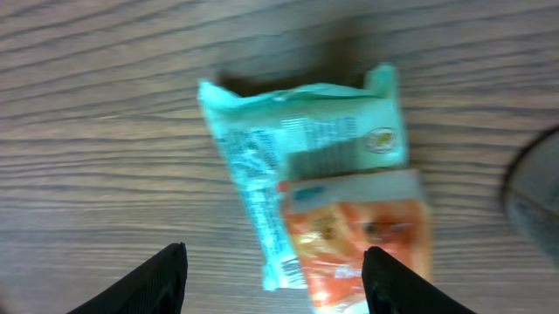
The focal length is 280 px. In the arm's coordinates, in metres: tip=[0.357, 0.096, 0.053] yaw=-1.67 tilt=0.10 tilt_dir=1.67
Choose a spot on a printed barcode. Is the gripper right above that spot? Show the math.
Printed barcode: pixel (290, 265)
Where the gripper would land: (280, 229)
Error right in the picture ≈ 0.003 m
Error up in the picture ≈ -0.044 m
Picture right, in the arm's axes = (cos(yaw), sin(yaw)) = (cos(-1.67), sin(-1.67)) = (-0.099, -0.995)
Picture up, in the arm's axes = (-sin(yaw), cos(yaw)) = (0.995, -0.099)
Move = error right · picture right + error up · picture up = 0.003 · (-0.099, -0.995) + (-0.044) · (0.995, -0.099) = (-0.044, 0.001) m
New position = tip + move = (0.357, 0.096) + (-0.044, 0.001) = (0.313, 0.097) m
Length of the move = √((-0.044)² + 0.001²) = 0.044 m
Lined up (within 0.02 m)? 0.044 ≥ 0.02, so no
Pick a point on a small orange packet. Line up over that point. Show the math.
Small orange packet: pixel (350, 213)
Where the gripper would land: (280, 229)
Error right in the picture ≈ 0.025 m
Error up in the picture ≈ 0.011 m
Picture right, in the arm's axes = (cos(yaw), sin(yaw)) = (cos(-1.67), sin(-1.67)) = (-0.099, -0.995)
Picture up, in the arm's axes = (-sin(yaw), cos(yaw)) = (0.995, -0.099)
Move = error right · picture right + error up · picture up = 0.025 · (-0.099, -0.995) + 0.011 · (0.995, -0.099) = (0.008, -0.026) m
New position = tip + move = (0.357, 0.096) + (0.008, -0.026) = (0.365, 0.070) m
Length of the move = √(0.008² + (-0.026)²) = 0.027 m
Already lined up (within 0.02 m)? 0.027 ≥ 0.02, so no
